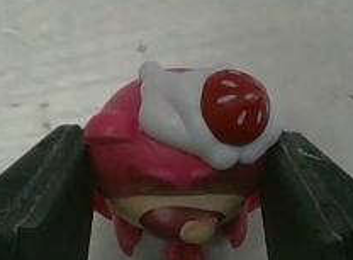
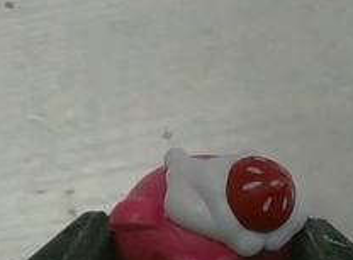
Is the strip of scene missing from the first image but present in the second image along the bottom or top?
top
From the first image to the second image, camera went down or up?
up
